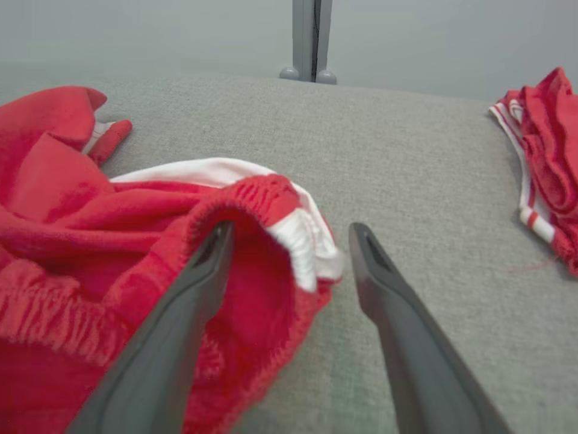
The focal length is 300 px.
- range to the spot at pixel (176, 203): 13.0 cm
- depth reading for the spot at pixel (391, 229): 15.9 cm
- estimated depth of the spot at pixel (14, 90): 27.6 cm
- line length the spot at pixel (220, 210) to the spot at pixel (475, 308): 12.0 cm
- line length the spot at pixel (14, 90) to the spot at pixel (280, 46): 40.4 cm
- sensor-to-spot at pixel (144, 117) distance: 23.5 cm
